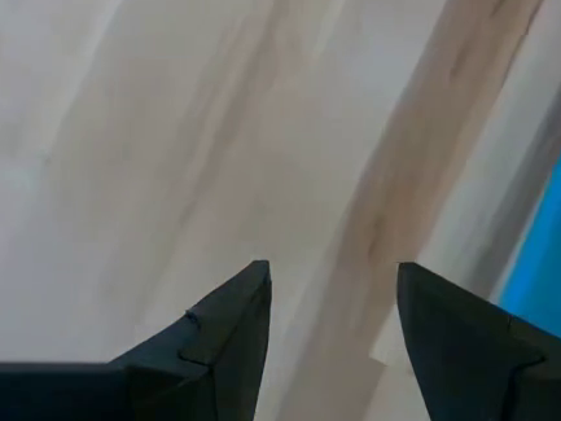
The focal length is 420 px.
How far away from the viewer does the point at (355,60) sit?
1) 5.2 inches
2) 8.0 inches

2

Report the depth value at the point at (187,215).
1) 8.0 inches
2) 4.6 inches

1

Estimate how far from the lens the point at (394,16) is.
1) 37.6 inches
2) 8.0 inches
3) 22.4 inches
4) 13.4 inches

2

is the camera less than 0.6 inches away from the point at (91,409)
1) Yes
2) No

2

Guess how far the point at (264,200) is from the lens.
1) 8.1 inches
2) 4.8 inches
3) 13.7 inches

1

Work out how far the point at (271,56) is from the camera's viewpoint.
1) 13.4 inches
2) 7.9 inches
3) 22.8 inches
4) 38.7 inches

2

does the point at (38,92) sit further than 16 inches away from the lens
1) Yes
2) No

2

